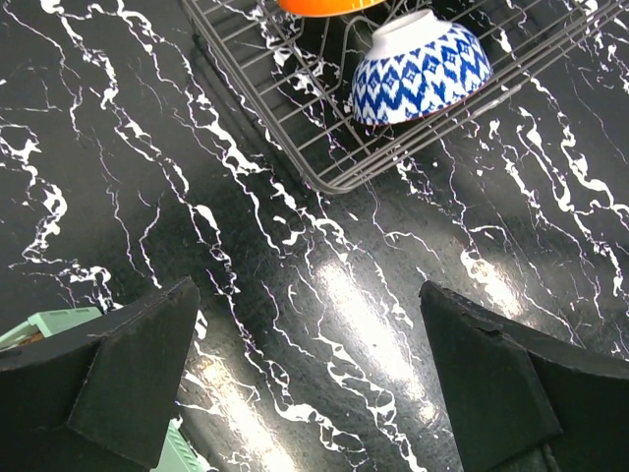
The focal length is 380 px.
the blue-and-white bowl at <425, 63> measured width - 10 cm
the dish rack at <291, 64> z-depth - 37 cm
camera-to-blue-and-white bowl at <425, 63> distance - 27 cm
